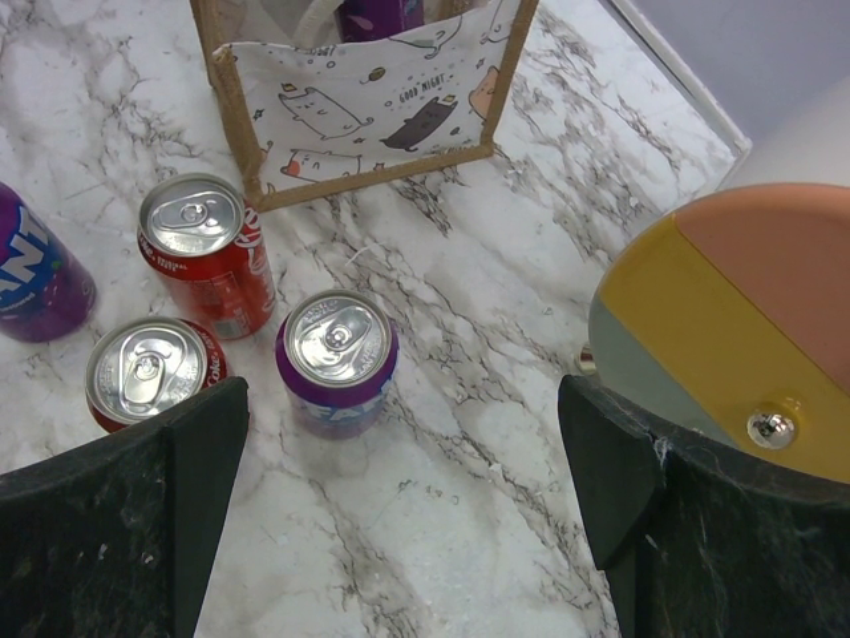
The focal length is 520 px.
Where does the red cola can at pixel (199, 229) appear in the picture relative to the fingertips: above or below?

above

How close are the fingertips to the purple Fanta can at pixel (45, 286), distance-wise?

~28 centimetres

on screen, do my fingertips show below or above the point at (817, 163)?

below

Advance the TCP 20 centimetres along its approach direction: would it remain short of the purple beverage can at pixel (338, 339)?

nope

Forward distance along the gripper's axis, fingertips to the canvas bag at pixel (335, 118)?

~27 centimetres

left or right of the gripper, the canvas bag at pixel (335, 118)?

left

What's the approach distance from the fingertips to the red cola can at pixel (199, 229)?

~14 centimetres

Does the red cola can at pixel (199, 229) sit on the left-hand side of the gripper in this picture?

yep

